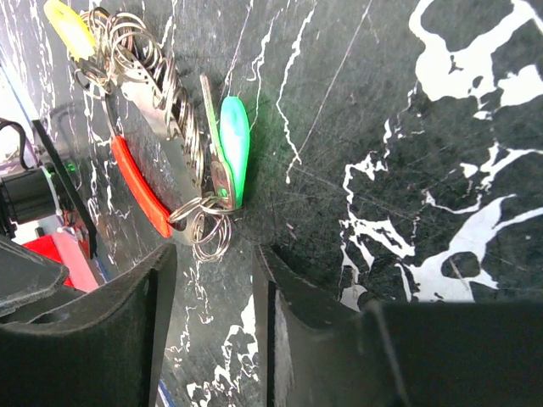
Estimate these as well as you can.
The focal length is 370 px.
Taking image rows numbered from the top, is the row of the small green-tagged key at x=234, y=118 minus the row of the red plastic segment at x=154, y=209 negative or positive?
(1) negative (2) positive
(1)
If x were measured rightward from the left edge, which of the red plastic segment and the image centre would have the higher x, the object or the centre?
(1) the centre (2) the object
(1)
